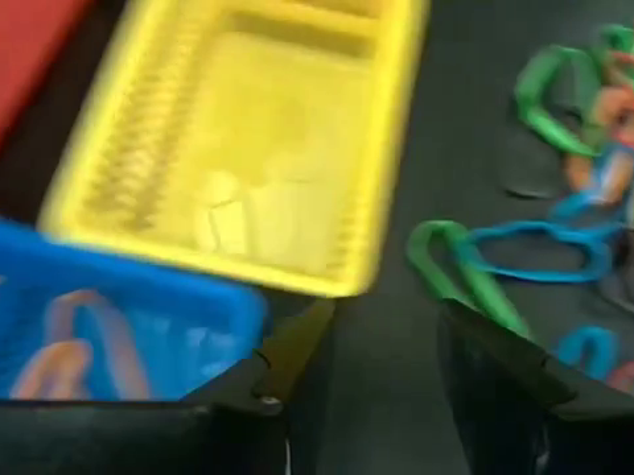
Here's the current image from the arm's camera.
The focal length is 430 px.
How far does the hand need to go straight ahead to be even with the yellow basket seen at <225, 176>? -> 11.9 cm
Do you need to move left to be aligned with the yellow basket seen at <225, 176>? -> yes
